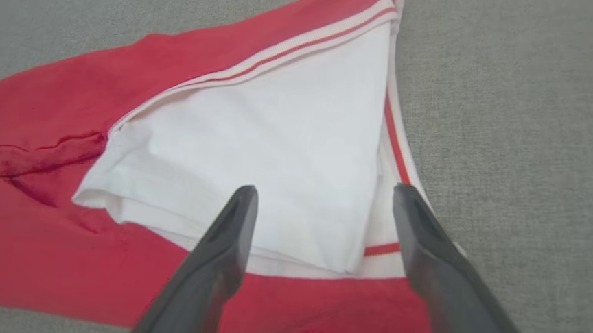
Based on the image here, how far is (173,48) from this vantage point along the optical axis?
0.196 metres

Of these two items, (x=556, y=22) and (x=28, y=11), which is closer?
(x=556, y=22)

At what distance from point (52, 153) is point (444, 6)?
0.227 meters

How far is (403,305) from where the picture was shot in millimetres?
119

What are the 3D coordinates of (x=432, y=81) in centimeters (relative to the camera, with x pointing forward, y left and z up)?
(15.3, -6.3, 3.9)

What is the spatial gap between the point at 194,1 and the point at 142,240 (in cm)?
16.6

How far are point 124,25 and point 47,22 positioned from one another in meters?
0.100

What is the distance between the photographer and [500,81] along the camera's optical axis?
0.472 ft

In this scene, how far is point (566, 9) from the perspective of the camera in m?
0.149

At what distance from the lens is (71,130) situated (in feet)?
0.643

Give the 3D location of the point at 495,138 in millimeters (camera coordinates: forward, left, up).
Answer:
(136, -82, 12)

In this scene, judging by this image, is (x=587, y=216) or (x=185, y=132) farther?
(x=185, y=132)

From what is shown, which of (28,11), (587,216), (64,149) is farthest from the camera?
(28,11)

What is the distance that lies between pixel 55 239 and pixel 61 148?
4.9cm

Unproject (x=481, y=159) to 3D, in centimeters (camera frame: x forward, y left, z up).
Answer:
(13.5, -7.5, 0.3)

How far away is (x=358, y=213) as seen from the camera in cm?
12.8

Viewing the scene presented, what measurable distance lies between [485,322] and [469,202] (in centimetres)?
7.7

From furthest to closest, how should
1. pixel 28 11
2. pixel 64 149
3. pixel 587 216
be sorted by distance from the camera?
1. pixel 28 11
2. pixel 64 149
3. pixel 587 216

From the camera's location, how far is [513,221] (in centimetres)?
12.5

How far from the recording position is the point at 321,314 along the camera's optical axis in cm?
12.7

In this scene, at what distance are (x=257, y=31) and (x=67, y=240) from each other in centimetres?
14.2

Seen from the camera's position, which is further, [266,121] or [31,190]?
[31,190]

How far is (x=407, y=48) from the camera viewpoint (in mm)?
163
